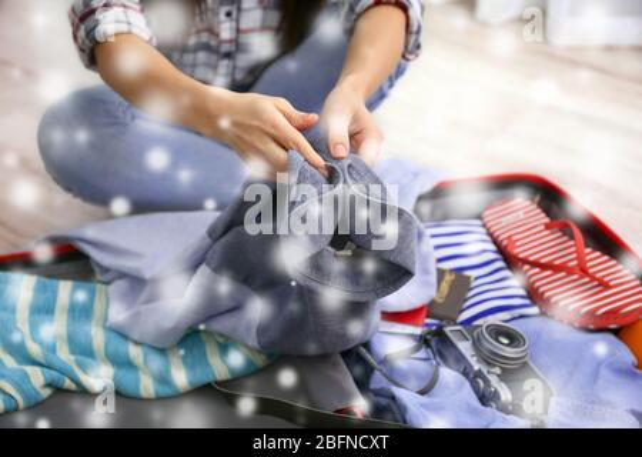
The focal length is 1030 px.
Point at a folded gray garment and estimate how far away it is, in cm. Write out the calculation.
Position in the image: (266, 269)
Edges: (52, 237), (431, 252)
Span in pixels = sqrt((431 - 52)**2 + (252 - 237)**2) = 379 px
True span ~ 44.4 cm
Distance = focal length * true span / span in pixels = 1030 * 44.4 / 379 = 120.7 cm
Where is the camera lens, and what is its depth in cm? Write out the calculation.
Position in the image: (501, 344)
Edges: (474, 333), (527, 357)
Span in pixels = sqrt((527 - 474)**2 + (357 - 333)**2) = 58 px
True span ~ 7.1 cm
Distance = focal length * true span / span in pixels = 1030 * 7.1 / 58 = 126.1 cm
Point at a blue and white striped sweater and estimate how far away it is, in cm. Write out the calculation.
Position in the image: (481, 269)
Edges: (442, 222), (512, 317)
Span in pixels = sqrt((512 - 442)**2 + (317 - 222)**2) = 118 px
True span ~ 16.2 cm
Distance = focal length * true span / span in pixels = 1030 * 16.2 / 118 = 141.4 cm
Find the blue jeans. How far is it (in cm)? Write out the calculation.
Position in the image: (167, 150)
Edges: (50, 173), (404, 64)
Span in pixels = sqrt((404 - 50)**2 + (173 - 64)**2) = 370 px
True span ~ 52.0 cm
Distance = focal length * true span / span in pixels = 1030 * 52.0 / 370 = 144.8 cm
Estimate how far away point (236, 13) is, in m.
1.371
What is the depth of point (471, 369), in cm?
124.0
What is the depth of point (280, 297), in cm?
119.3
